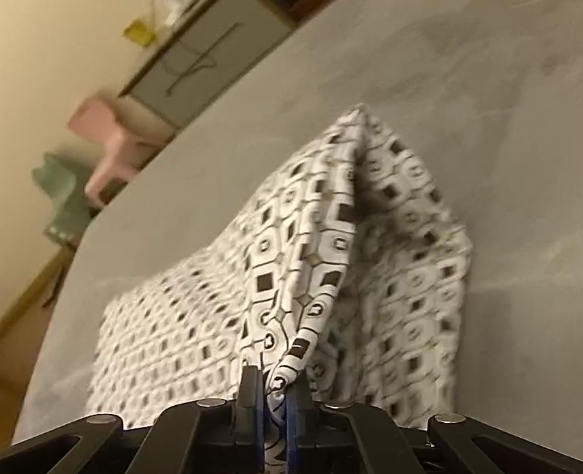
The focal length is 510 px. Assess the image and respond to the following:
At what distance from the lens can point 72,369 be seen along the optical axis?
534 mm

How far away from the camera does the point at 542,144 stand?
0.715ft

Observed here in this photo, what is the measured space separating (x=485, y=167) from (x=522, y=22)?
0.111m

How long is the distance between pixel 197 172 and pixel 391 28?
0.258 meters

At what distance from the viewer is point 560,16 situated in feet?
0.809

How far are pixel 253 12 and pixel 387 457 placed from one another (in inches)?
61.37

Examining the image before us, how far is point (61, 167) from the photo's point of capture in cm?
241.4

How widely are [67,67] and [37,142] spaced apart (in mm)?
514

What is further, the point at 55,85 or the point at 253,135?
the point at 55,85

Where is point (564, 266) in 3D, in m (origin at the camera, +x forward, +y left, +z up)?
(0.179, -0.107, -0.009)

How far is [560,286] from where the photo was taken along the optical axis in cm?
17.7

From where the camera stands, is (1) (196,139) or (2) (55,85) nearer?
(1) (196,139)

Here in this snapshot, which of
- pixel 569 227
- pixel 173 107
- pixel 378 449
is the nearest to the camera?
pixel 378 449

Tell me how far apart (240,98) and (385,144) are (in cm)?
39.8

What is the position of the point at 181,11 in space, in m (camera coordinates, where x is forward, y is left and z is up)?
(1.631, 0.374, 0.791)

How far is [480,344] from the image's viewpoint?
19.1cm

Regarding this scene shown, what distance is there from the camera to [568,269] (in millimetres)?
177

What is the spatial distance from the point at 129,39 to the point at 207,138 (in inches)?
64.02

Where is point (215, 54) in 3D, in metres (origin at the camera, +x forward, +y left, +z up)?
(1.585, 0.243, 0.598)

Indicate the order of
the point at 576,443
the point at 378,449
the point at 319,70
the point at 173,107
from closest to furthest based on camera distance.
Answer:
the point at 378,449 → the point at 576,443 → the point at 319,70 → the point at 173,107

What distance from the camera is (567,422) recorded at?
0.481 feet

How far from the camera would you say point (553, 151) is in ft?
0.691

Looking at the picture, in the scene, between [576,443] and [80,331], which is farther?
[80,331]
